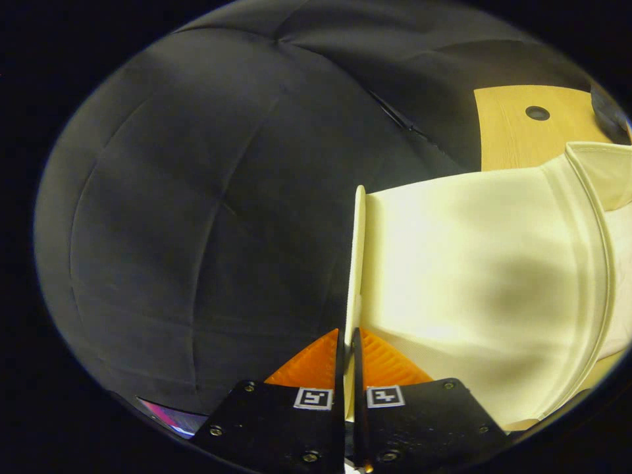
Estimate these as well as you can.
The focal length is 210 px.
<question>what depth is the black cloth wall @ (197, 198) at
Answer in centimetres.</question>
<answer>Approx. 36.7 cm.</answer>
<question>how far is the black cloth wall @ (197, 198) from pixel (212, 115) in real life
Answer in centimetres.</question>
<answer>Approx. 21.1 cm.</answer>
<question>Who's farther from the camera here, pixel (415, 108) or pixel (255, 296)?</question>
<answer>Pixel (415, 108).</answer>
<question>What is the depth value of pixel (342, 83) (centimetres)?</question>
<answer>Approx. 44.2 cm.</answer>
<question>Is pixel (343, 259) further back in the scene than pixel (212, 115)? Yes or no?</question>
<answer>Yes.</answer>
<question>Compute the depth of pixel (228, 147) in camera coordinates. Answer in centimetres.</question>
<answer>Approx. 37.4 cm.</answer>
